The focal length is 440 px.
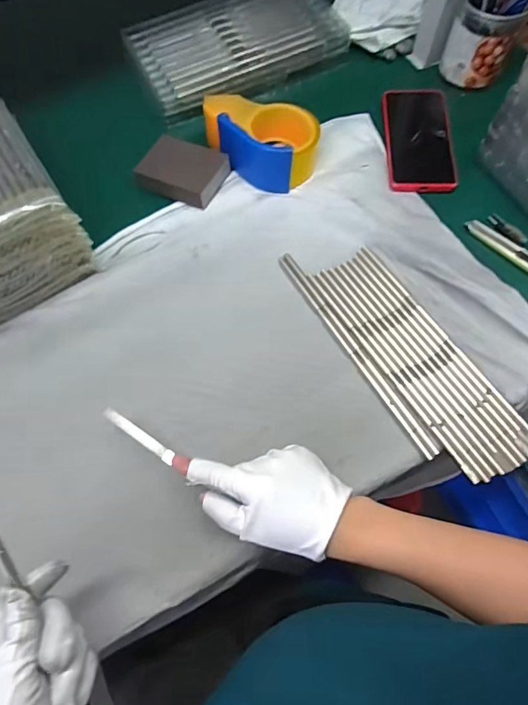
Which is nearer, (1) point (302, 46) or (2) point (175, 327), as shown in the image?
(2) point (175, 327)

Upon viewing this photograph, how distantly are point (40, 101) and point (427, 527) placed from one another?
102.2 centimetres

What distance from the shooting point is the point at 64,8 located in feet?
2.759

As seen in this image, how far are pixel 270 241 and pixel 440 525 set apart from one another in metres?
0.331

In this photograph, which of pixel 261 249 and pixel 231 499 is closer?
pixel 231 499

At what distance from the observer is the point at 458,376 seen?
1.410 feet

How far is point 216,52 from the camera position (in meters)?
0.609

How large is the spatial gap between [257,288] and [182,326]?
0.300 ft

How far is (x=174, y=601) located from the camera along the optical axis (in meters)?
0.351

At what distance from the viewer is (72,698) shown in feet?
0.867

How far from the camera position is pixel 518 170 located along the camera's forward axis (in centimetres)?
49.8

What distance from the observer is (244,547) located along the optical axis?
1.215ft

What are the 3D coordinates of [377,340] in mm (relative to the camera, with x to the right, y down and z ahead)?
(114, -12, 448)

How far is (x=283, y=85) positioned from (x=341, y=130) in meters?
0.118

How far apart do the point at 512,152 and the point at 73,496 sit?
0.572 metres

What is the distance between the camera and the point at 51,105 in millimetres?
905

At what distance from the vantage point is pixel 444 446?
401 mm

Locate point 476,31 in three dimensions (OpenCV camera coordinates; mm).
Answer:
(245, -372, 542)

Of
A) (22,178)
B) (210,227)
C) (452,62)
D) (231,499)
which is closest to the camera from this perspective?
(231,499)

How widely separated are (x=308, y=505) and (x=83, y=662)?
0.188 metres

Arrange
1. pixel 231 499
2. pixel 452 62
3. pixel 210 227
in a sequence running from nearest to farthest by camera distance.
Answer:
pixel 231 499 < pixel 210 227 < pixel 452 62

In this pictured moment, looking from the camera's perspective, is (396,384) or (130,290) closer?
(396,384)

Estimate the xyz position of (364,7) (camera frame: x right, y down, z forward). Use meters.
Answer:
(0.133, -0.460, 0.617)
